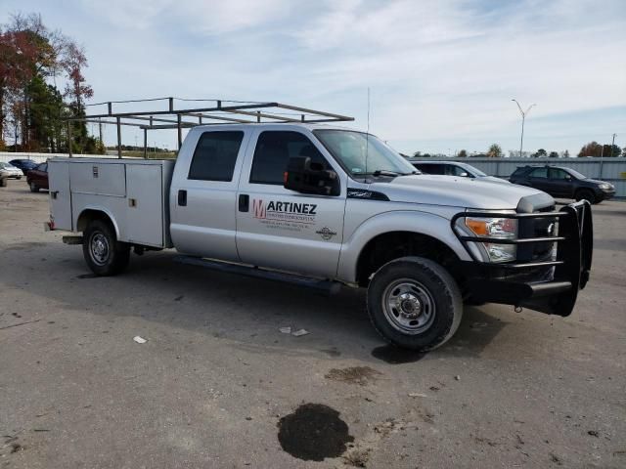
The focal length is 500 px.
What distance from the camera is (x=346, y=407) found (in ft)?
11.2

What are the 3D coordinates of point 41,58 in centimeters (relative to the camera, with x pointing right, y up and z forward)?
(-2930, 1906, 5397)

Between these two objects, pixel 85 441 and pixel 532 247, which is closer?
pixel 85 441

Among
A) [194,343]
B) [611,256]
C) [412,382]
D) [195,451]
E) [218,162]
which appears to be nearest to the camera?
[195,451]

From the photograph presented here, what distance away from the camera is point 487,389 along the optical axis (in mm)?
3709

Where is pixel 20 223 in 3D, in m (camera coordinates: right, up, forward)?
(-7.43, 0.29, 12.69)

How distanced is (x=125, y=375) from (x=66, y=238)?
13.5 ft

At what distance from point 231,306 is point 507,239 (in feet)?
10.3

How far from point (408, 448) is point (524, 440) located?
731mm

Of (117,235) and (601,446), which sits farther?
(117,235)

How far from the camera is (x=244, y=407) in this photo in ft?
11.1

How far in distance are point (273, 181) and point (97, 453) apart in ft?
10.1

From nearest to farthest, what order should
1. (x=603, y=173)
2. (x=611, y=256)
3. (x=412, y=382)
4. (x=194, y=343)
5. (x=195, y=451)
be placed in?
(x=195, y=451) < (x=412, y=382) < (x=194, y=343) < (x=611, y=256) < (x=603, y=173)

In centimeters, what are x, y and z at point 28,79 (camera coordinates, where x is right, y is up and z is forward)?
(-2946, 1607, 5184)

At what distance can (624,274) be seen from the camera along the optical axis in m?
7.76

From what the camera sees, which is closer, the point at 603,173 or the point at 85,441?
the point at 85,441

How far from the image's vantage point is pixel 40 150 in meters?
55.9

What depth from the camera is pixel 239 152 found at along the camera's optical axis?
5543mm

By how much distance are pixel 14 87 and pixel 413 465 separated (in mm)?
59012

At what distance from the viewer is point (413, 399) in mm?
3557

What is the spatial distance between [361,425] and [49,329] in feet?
10.8

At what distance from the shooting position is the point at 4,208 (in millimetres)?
16047

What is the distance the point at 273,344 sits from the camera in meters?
4.54
